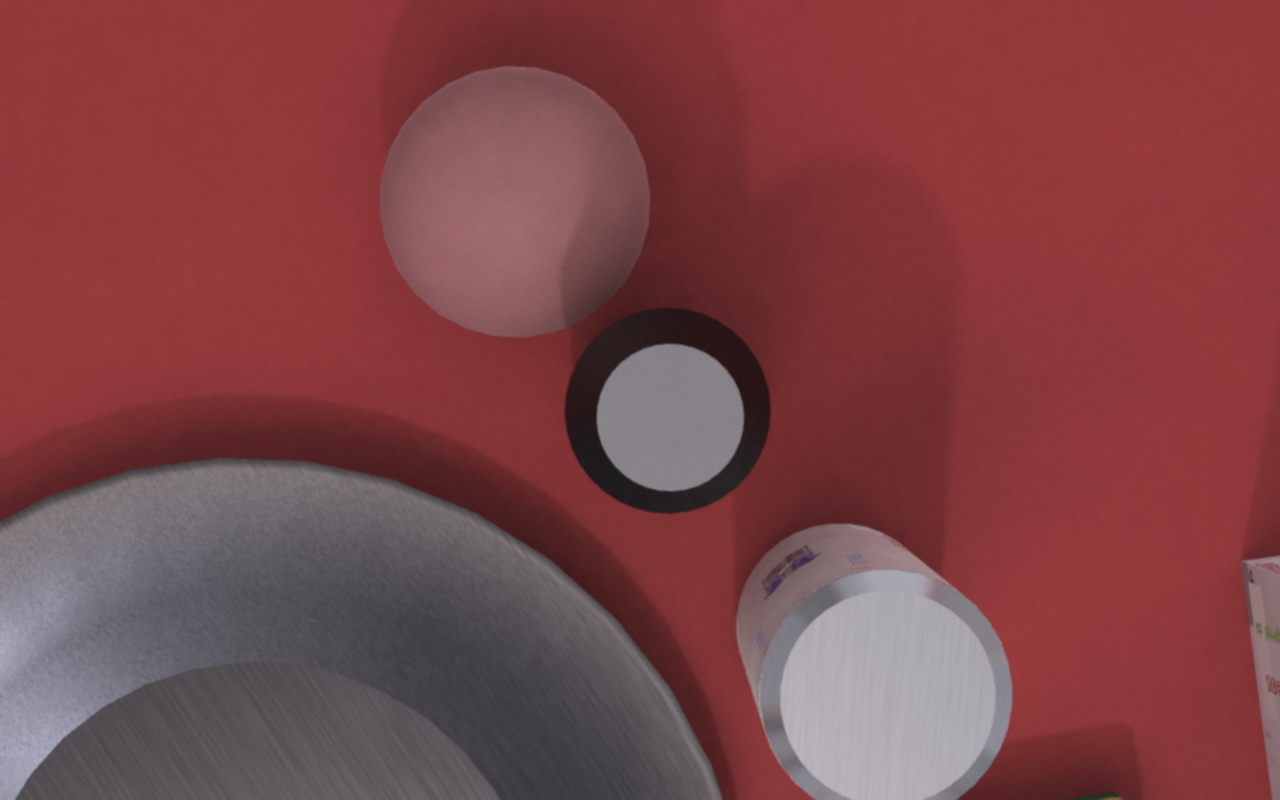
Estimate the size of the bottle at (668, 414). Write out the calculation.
Physical size ≈ 4.5 cm
Edges: (668, 308), (668, 513)
Size in pixels = 513 − 308 = 205 px
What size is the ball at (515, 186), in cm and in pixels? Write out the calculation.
Physical size ≈ 6.5 cm
Edges: (515, 67), (515, 336)
Size in pixels = 336 − 67 = 269 px
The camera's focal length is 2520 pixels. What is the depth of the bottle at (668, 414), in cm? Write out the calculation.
Depth = focal length × physical size ÷ size in pixels = 2520 × 4.5 ÷ 205 = 55.3 cm
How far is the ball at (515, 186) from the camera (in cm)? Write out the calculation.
Depth = focal length × physical size ÷ size in pixels = 2520 × 6.5 ÷ 269 = 60.9 cm
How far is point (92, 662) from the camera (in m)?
0.652
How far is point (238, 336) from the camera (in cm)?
65.8
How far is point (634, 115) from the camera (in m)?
0.656
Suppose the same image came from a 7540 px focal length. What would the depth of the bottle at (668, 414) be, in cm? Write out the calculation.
Depth = focal length × physical size ÷ size in pixels = 7540 × 4.5 ÷ 205 = 165.5 cm
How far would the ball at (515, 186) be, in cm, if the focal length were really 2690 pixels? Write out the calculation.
Depth = focal length × physical size ÷ size in pixels = 2690 × 6.5 ÷ 269 = 65.0 cm
